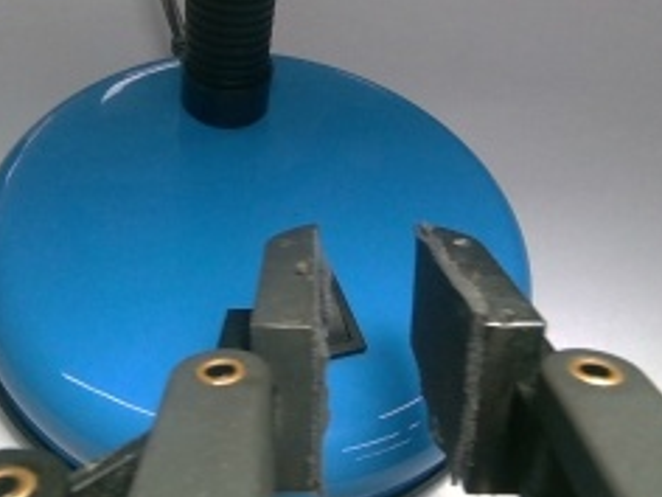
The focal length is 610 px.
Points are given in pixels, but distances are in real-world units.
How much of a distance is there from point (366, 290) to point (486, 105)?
0.13m

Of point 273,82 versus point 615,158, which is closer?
point 273,82

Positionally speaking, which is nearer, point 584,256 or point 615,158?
point 584,256

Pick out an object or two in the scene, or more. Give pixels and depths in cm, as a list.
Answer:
- small black switch (343, 332): 12.8 cm

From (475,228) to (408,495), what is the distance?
0.07 m

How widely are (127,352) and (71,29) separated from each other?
6.16 inches

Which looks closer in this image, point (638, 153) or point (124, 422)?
point (124, 422)

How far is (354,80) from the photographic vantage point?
0.19m

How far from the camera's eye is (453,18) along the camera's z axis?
27.8 centimetres

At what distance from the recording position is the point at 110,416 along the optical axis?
11.3cm

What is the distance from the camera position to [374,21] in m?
0.26

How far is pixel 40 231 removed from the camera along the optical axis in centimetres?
13.4

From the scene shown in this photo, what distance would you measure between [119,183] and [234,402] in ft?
0.32

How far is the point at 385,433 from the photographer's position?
0.397 feet

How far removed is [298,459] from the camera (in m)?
0.08

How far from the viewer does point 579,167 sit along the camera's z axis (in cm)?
22.4

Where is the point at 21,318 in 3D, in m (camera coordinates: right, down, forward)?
(-0.064, 0.014, 0.122)

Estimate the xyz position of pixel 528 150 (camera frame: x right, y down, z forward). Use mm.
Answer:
(71, -35, 225)
